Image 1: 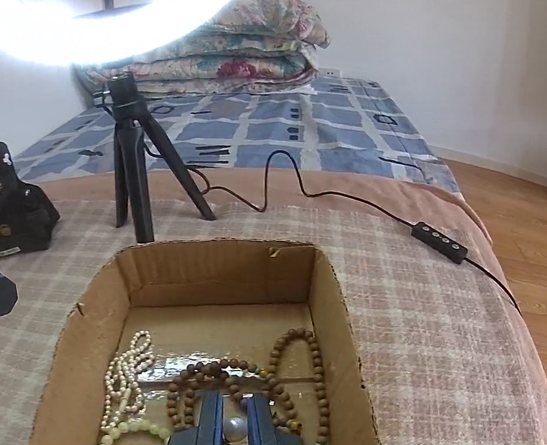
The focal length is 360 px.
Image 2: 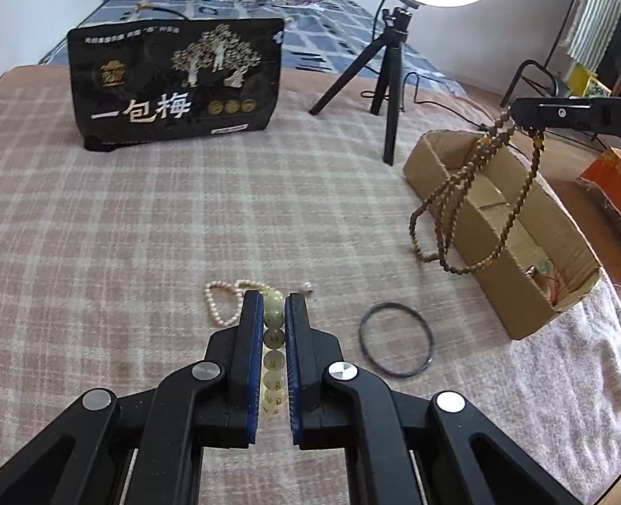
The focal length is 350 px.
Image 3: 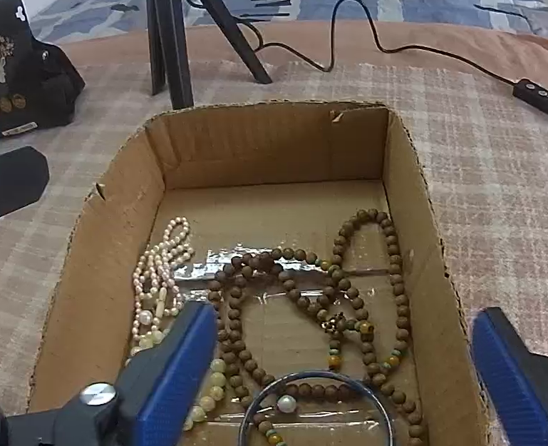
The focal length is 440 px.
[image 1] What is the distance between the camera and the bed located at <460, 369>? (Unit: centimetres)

24.3

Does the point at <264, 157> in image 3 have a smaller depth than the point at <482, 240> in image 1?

Yes

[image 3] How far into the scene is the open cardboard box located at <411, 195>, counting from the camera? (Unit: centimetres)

21.9

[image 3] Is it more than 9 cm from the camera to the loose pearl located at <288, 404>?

Yes

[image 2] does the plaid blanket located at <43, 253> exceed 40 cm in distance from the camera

No

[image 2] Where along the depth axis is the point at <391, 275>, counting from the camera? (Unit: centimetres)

32.7

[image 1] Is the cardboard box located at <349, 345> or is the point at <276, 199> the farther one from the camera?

point at <276, 199>

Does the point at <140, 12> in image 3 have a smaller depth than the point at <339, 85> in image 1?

Yes

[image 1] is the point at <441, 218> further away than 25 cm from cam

Yes

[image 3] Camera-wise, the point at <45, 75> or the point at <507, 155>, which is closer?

point at <507, 155>

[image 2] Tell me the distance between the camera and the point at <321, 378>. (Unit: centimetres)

8.0

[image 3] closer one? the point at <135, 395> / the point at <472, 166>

point at <135, 395>

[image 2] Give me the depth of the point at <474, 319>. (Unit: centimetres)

31.8

